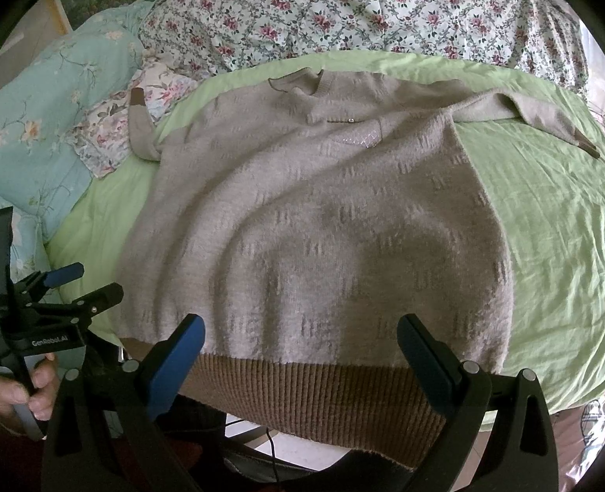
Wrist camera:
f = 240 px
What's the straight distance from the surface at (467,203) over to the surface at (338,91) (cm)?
The distance separating the surface at (467,203) and the surface at (338,91) is roughly 34.6 cm.
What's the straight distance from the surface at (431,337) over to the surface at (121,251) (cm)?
The distance separating the surface at (431,337) and the surface at (121,251) is roughly 43.5 cm.
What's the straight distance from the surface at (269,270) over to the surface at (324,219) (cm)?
The distance separating the surface at (269,270) and the surface at (324,219) is roughly 7.6 cm.
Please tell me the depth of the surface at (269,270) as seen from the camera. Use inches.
Along the camera's viewing axis, the surface at (269,270) is 9.0 in out.
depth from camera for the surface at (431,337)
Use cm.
The distance from the camera to the surface at (431,337) is 8.2 cm.
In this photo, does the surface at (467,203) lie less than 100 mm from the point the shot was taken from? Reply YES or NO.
NO
